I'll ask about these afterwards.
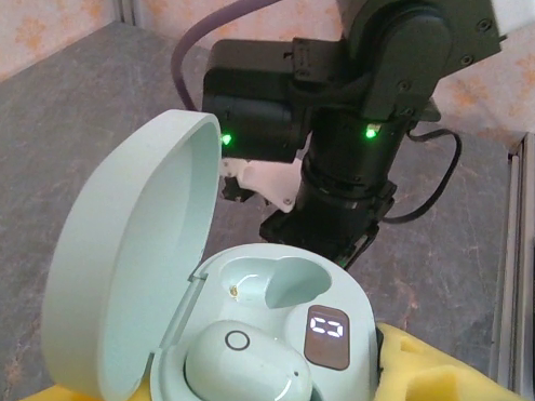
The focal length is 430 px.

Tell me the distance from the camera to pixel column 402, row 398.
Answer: 2.5 inches
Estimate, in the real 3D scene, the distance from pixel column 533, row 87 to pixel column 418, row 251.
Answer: 13.3 inches
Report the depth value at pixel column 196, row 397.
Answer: 2.6 inches
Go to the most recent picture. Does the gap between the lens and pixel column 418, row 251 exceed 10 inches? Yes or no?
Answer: Yes
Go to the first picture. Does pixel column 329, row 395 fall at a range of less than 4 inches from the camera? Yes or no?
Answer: Yes
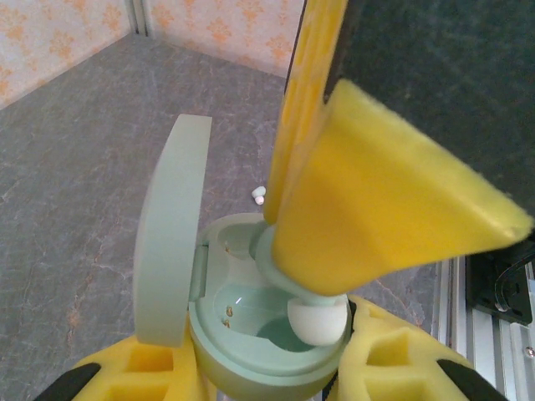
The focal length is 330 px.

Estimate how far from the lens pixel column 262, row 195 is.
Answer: 18.0 inches
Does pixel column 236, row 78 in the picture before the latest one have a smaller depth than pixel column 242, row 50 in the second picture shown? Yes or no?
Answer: Yes
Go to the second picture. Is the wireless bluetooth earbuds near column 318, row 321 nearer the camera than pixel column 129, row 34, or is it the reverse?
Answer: The wireless bluetooth earbuds near column 318, row 321
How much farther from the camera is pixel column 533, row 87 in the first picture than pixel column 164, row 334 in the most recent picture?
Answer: 21.5 inches
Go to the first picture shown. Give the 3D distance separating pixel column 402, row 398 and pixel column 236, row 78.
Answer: 7.8 inches
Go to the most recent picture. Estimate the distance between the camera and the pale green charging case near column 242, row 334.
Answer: 2.7 inches
